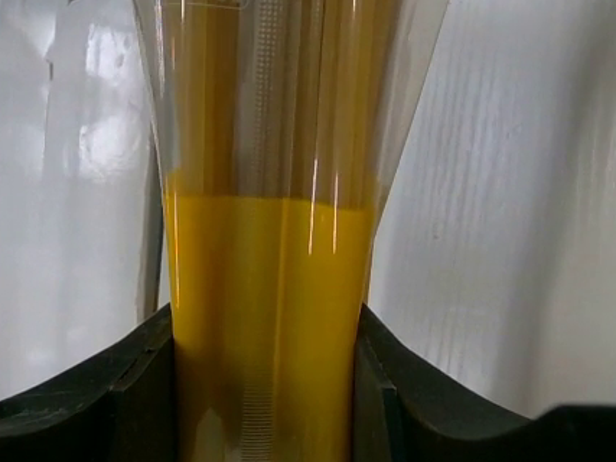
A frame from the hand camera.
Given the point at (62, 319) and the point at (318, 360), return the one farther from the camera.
The point at (62, 319).

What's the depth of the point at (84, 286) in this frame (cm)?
40.9 cm.

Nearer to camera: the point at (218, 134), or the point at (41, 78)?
The point at (218, 134).

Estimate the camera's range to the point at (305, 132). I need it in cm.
10.0 cm.

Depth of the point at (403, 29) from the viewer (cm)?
10.0 cm.

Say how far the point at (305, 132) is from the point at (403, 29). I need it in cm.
2.5 cm.

